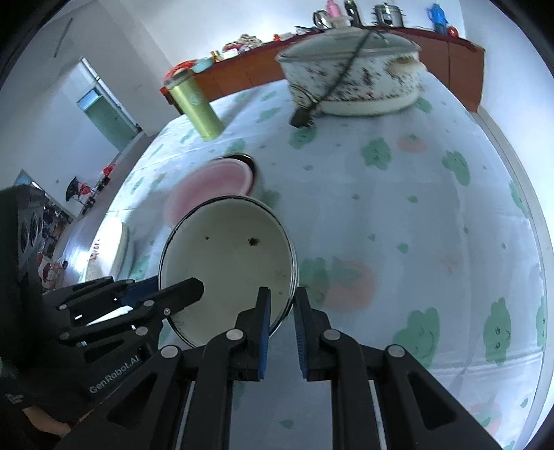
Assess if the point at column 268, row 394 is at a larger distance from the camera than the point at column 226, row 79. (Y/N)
N
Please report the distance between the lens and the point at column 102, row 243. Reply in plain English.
About 35.5 cm.
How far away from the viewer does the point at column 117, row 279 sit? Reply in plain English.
That's 27.5 cm.
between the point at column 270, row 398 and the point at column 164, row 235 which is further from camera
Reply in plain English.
That would be the point at column 164, row 235.
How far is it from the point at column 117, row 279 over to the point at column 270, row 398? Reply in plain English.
29.9 cm
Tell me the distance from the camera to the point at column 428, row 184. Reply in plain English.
About 20.7 cm.
